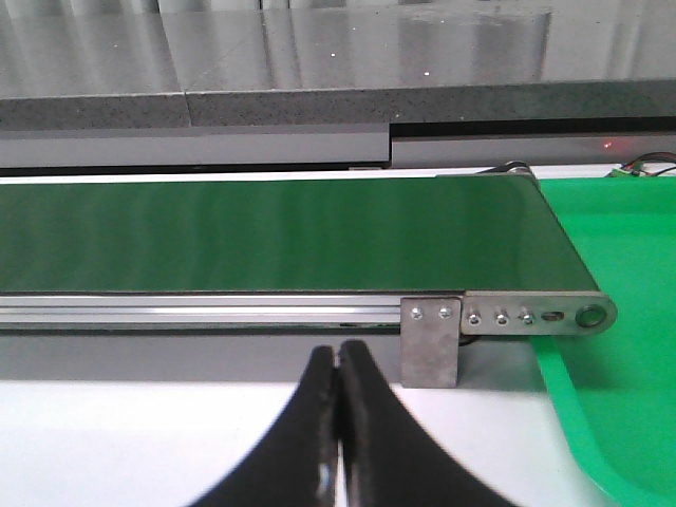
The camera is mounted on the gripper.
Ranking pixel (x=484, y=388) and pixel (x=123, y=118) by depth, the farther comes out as pixel (x=123, y=118).
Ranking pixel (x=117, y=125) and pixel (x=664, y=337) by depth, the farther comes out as pixel (x=117, y=125).
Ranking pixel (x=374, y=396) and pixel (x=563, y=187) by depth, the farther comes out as pixel (x=563, y=187).
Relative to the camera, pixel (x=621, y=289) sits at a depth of 38.7cm.
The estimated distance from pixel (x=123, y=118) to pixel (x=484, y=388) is 46.8cm.
